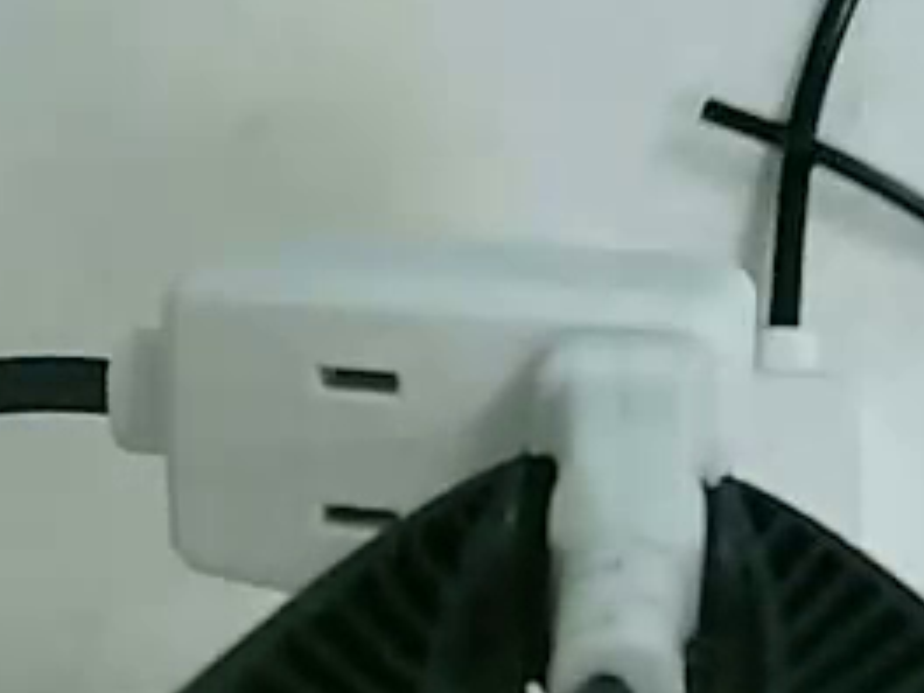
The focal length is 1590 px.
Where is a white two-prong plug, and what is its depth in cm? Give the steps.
Position in the image: (621, 540)
Edge pixels: (551, 553), (705, 553)
Span in pixels = 705 - 551 = 154 px
Real span: about 1.2 cm
Depth = focal length * real span / span in pixels = 1590 * 1.2 / 154 = 12.4 cm
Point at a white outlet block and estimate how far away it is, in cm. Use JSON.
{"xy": [362, 404], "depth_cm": 15.9}
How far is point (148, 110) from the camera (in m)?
0.29
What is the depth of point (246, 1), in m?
0.29
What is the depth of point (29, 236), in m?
0.28
